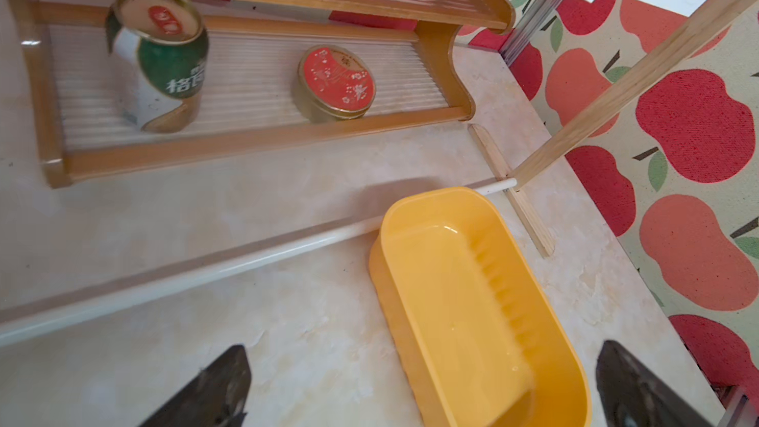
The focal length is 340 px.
[request] Lateral offset, tool tip to the green can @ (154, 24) in centimeters? Return JSON. Use signs: + is right.
[reply] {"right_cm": -19.3}
[request] What's the vertical misalignment between the gripper heading and the green can, seen in the wrist cam in centimeters? Return JSON. Positive means up.
[reply] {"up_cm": 6.1}
[request] How far does the hand need to go straight ahead to be even with the green can in centimeters? Return JSON.
[reply] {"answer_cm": 20.5}
